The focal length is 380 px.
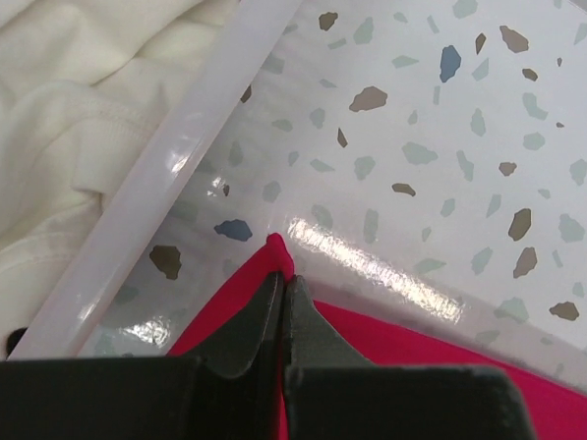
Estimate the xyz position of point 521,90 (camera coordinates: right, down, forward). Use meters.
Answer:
(0.136, -0.077, 0.221)

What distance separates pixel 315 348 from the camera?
3.14 inches

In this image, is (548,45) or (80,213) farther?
(548,45)

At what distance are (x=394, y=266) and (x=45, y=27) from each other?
0.612ft

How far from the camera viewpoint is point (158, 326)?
8.00 inches

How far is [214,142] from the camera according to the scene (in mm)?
205

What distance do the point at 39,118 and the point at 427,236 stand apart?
0.613 ft

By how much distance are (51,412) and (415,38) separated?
236 mm

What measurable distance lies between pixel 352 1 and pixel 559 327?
227 millimetres

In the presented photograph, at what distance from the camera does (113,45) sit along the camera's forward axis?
13.4 centimetres

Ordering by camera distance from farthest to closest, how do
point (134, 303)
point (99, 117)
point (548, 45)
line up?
point (548, 45) → point (134, 303) → point (99, 117)

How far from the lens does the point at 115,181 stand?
0.398 ft

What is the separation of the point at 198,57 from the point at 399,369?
0.13m

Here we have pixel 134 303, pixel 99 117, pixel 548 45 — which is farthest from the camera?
pixel 548 45

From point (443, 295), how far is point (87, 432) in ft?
0.70

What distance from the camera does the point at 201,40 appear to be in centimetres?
13.7

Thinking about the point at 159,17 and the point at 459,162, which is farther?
the point at 459,162

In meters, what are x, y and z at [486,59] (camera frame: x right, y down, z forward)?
(0.113, -0.094, 0.219)

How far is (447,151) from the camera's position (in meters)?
0.22

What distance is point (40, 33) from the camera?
0.421ft

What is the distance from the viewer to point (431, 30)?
0.707 feet

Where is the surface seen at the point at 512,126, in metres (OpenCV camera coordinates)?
(0.130, -0.056, 0.220)

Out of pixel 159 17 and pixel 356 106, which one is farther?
pixel 356 106
